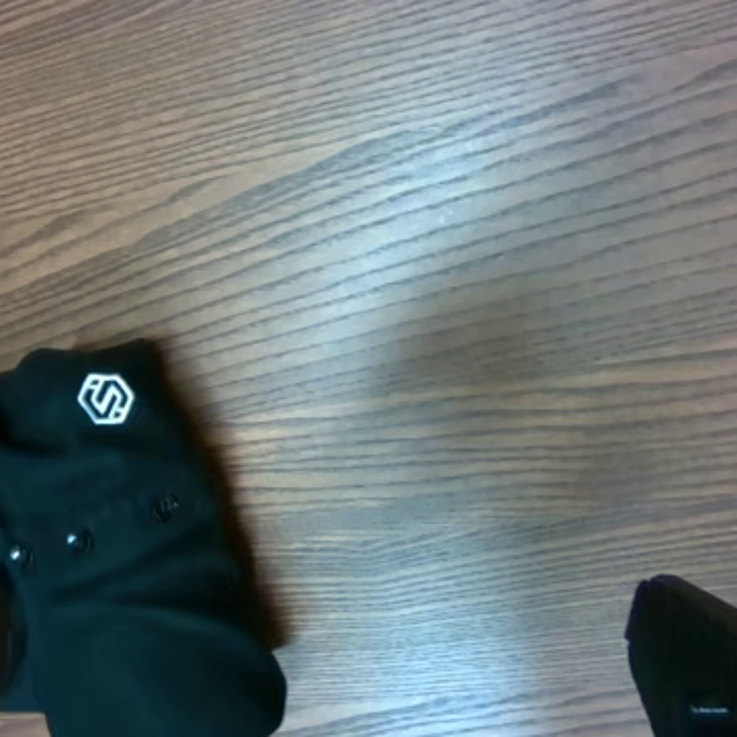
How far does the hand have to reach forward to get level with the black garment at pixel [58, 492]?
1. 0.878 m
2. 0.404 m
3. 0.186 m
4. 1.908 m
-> 3. 0.186 m
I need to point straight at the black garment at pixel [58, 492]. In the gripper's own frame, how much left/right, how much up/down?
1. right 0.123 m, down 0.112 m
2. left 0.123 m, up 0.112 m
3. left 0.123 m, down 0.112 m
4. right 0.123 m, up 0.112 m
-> 3. left 0.123 m, down 0.112 m
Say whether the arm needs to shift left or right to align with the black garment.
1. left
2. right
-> 1. left
